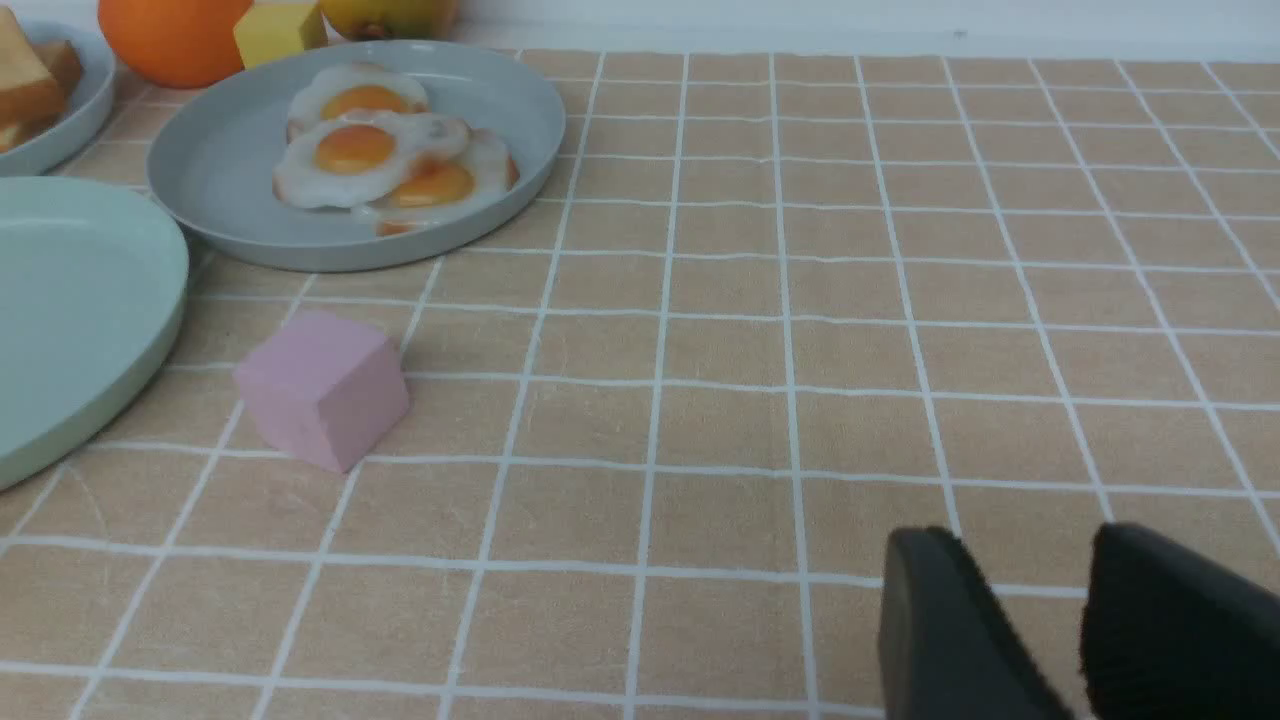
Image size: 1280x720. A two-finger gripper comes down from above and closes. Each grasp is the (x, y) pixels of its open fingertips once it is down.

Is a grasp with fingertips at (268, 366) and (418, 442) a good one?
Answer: Yes

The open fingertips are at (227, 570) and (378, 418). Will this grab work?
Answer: No

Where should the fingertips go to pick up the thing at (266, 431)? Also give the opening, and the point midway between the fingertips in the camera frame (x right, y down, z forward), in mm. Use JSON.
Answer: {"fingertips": [[242, 461], [418, 366]], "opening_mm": 64, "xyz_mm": [-108, 12, 304]}

